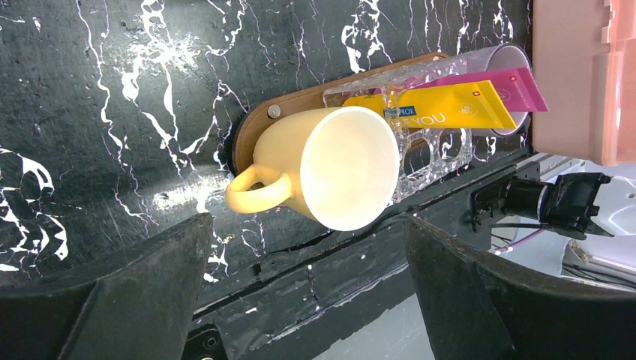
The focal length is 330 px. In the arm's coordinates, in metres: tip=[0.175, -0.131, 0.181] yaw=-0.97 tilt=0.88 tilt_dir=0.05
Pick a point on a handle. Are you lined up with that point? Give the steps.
Handle: at (246, 200)
Going straight down, the gripper lands at: (264, 202)
Gap right in the picture ~ -0.010 m
Gap up in the picture ~ 0.001 m
Picture right, in the arm's axes = (cos(yaw), sin(yaw)) = (cos(-0.97), sin(-0.97)) = (0.565, -0.825)
Picture up, in the arm's axes = (-sin(yaw), cos(yaw)) = (0.825, 0.565)
Move = gap right * picture right + gap up * picture up = -0.010 * (0.565, -0.825) + 0.001 * (0.825, 0.565) = (-0.005, 0.009) m
Goal = tip + move = (0.175, -0.131) + (-0.005, 0.009) = (0.170, -0.122) m
Length of the move = sqrt((-0.005)**2 + 0.009**2) = 0.010 m
Lined up (within 0.02 m)? 0.010 < 0.02, so yes
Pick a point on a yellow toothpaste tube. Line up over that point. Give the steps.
Yellow toothpaste tube: at (460, 105)
Going straight down, the gripper lands at: (264, 202)
Gap right in the picture ~ 0.122 m
Gap up in the picture ~ 0.058 m
Picture right, in the arm's axes = (cos(yaw), sin(yaw)) = (cos(-0.97), sin(-0.97)) = (0.565, -0.825)
Picture up, in the arm's axes = (-sin(yaw), cos(yaw)) = (0.825, 0.565)
Move = gap right * picture right + gap up * picture up = 0.122 * (0.565, -0.825) + 0.058 * (0.825, 0.565) = (0.117, -0.068) m
Goal = tip + move = (0.175, -0.131) + (0.117, -0.068) = (0.292, -0.199) m
Length of the move = sqrt(0.117**2 + (-0.068)**2) = 0.135 m
Lined up before moving (within 0.02 m)? 0.135 >= 0.02, so no
